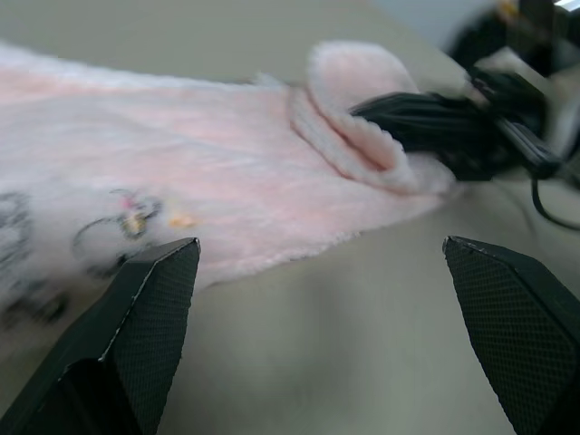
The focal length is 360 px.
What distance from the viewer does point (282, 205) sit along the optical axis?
170mm

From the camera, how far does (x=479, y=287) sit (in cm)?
8.4

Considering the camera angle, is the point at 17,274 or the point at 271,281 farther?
the point at 271,281

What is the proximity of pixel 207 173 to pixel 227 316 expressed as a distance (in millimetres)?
67

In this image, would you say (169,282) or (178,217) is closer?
(169,282)

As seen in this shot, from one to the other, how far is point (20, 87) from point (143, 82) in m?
0.054

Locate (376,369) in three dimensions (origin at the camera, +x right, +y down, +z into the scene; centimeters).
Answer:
(3.2, 5.6, 13.3)

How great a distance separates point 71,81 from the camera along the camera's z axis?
165 millimetres

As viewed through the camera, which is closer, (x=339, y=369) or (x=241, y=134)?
(x=339, y=369)

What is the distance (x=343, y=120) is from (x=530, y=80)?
102 mm

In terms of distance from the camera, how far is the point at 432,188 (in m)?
0.221

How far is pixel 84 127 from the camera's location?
0.495ft

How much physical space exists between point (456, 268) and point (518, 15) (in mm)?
173

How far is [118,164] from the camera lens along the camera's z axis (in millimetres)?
140

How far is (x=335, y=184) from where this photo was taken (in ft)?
0.636

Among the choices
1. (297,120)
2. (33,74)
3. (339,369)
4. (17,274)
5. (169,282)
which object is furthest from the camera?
(297,120)

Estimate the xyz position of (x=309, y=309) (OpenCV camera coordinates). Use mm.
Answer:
(8, 35, 140)

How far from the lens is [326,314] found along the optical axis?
142mm

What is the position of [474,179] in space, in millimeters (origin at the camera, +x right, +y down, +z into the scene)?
(116, -25, 223)

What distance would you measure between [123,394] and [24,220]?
7.9cm

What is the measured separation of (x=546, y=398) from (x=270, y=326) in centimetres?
8.5

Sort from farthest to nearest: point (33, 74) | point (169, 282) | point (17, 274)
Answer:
point (33, 74), point (17, 274), point (169, 282)

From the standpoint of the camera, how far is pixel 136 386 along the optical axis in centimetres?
6.4
